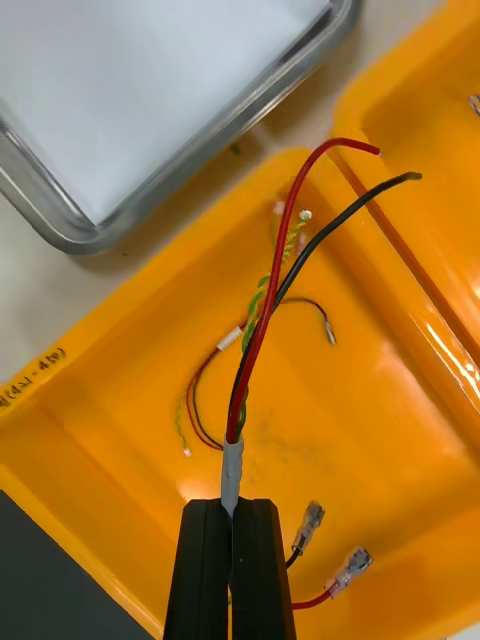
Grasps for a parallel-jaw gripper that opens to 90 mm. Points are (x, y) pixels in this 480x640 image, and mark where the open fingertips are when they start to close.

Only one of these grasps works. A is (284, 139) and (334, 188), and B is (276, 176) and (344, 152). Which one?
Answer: A

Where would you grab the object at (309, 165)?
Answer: [[290, 144], [330, 181]]

